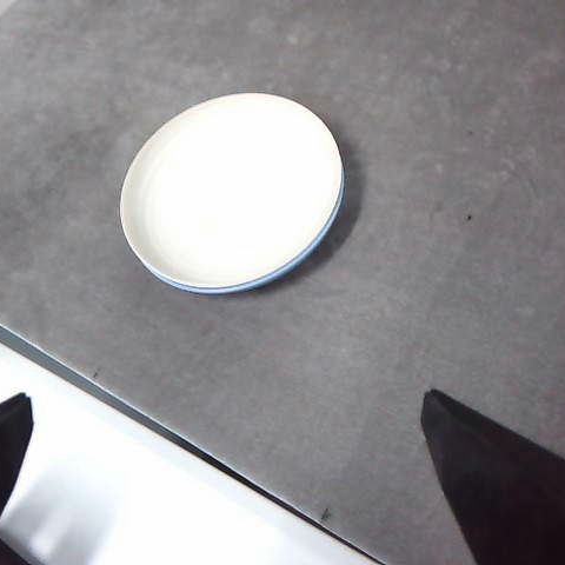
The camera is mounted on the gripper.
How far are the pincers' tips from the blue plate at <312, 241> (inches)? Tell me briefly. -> About 12.2 inches straight-line.
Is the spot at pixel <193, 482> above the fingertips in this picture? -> No.
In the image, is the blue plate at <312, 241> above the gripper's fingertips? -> Yes.
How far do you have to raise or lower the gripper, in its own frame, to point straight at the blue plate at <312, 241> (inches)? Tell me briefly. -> Go 2.0 inches down.
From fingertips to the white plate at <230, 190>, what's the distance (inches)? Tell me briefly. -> Around 15.5 inches to the white plate at <230, 190>.
